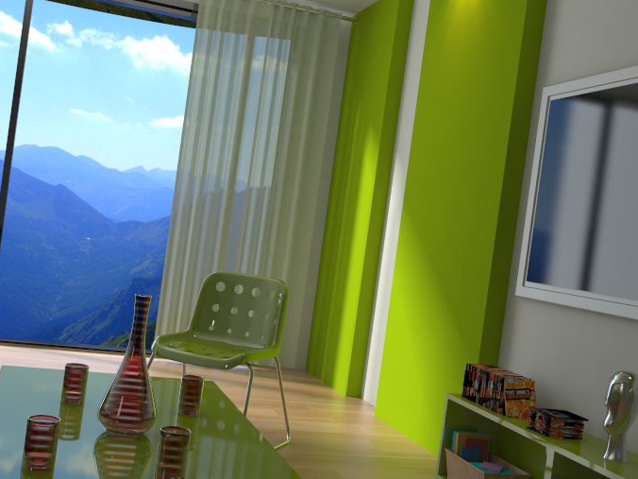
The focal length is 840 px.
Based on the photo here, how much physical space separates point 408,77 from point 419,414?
2158mm

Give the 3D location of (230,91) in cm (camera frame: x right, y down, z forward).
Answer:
(-61, -103, 581)

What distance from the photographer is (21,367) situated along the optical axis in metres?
3.13

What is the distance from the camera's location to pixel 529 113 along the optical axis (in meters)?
3.84

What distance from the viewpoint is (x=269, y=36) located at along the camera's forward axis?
5.84 meters

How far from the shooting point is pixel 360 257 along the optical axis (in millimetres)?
5410

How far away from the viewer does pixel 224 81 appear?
5788 millimetres

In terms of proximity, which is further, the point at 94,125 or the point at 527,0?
the point at 94,125

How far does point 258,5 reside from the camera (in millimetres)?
5828

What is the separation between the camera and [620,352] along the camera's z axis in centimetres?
306

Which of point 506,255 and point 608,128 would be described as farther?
point 506,255

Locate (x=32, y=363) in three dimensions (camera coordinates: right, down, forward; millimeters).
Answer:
(-1728, 746, 5052)

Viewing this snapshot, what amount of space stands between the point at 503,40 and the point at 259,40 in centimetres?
232

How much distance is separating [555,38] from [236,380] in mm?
2920

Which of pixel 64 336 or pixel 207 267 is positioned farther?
pixel 64 336

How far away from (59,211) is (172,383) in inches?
350

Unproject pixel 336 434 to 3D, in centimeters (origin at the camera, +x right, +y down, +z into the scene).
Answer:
(9, 99, 426)

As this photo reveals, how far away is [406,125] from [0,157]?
7724 mm

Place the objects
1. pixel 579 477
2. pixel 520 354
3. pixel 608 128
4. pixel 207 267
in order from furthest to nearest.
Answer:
pixel 207 267 → pixel 520 354 → pixel 608 128 → pixel 579 477

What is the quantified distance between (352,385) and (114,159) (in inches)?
290

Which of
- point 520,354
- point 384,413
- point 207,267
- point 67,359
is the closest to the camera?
point 520,354

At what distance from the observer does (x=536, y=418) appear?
3090 millimetres

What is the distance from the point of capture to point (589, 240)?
129 inches
